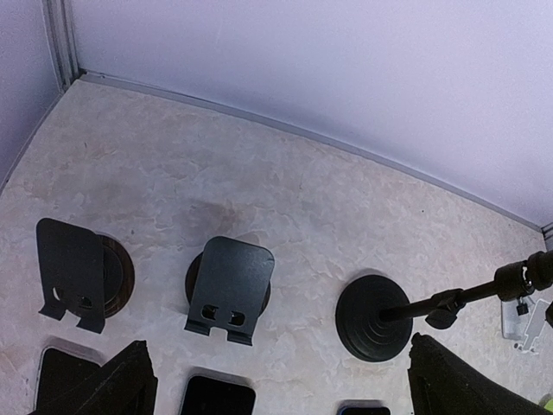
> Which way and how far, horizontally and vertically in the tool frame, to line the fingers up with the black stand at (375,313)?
118 mm right, 178 mm down.
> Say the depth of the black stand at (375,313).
342 mm.
